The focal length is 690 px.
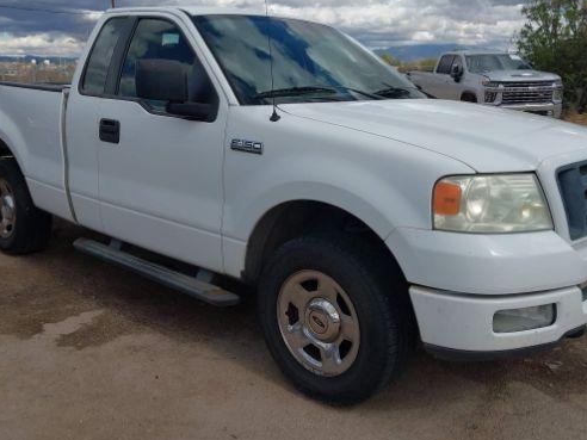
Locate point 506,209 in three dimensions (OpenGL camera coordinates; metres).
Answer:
(0.88, 0.04, -2.85)

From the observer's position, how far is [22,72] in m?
30.9

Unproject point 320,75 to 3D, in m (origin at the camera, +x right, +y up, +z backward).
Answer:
(0.16, 0.84, -4.03)

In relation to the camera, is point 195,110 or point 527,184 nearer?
point 527,184

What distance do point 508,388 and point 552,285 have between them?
97cm

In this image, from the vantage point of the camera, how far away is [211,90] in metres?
3.73

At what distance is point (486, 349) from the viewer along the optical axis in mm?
2854

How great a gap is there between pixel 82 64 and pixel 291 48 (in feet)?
5.17

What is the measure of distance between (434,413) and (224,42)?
230cm

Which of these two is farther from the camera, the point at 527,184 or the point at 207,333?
the point at 207,333

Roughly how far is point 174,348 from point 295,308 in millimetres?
968

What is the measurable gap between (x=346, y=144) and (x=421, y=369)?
1436mm

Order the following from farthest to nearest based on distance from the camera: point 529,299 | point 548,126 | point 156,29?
point 156,29, point 548,126, point 529,299

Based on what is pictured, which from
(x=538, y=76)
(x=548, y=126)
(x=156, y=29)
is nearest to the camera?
(x=548, y=126)

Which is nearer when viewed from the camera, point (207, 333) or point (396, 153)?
point (396, 153)

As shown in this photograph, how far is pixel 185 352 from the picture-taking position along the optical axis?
13.1 ft

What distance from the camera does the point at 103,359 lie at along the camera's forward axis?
3892mm

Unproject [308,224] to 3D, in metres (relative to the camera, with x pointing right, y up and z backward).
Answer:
(0.08, -0.03, -3.66)

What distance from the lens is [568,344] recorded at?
4.16m

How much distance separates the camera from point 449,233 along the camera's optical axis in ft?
9.19

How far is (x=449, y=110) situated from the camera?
3823 millimetres

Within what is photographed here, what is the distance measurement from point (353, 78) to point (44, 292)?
268cm

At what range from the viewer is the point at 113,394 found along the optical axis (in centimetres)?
350
